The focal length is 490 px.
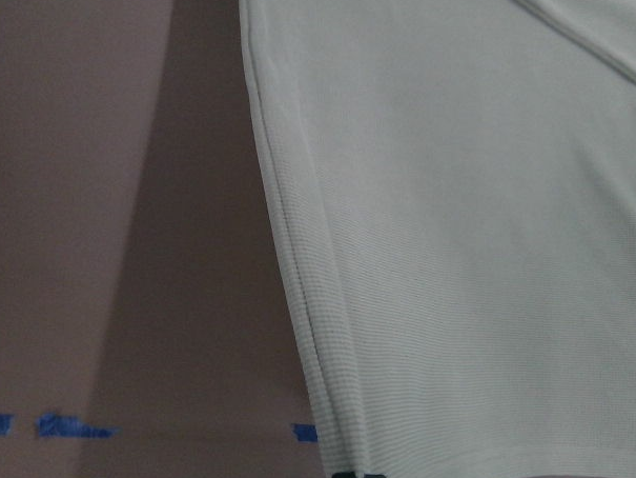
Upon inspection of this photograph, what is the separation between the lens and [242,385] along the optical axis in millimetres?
264

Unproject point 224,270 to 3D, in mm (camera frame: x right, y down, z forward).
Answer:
(-51, 17, 269)

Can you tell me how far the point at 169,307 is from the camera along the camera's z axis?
0.256m

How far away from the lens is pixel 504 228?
34.4 cm

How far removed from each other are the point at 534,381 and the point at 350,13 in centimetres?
26.9

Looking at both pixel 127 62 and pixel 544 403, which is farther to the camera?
pixel 544 403

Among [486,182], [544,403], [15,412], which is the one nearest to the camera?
[15,412]

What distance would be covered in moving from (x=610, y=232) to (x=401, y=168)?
205 mm

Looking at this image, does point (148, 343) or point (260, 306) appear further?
point (260, 306)

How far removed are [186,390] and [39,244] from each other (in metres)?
0.101

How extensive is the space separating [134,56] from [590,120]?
13.92 inches

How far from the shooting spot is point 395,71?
1.075 ft

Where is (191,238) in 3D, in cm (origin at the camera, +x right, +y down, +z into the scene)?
(-6.8, 0.0, 26.5)

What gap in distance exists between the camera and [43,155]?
0.793 feet

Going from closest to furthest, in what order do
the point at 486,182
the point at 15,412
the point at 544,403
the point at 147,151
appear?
the point at 15,412 → the point at 147,151 → the point at 544,403 → the point at 486,182

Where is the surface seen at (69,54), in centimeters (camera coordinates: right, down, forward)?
(-12.7, -9.4, 25.1)

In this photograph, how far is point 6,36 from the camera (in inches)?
9.47

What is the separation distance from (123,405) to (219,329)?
5.9 cm

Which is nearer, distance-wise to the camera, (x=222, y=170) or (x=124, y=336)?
(x=124, y=336)

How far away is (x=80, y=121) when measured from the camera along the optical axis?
25.0 centimetres

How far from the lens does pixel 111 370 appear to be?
0.242 meters

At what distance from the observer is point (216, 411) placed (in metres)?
0.258

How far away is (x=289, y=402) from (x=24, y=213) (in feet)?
0.542
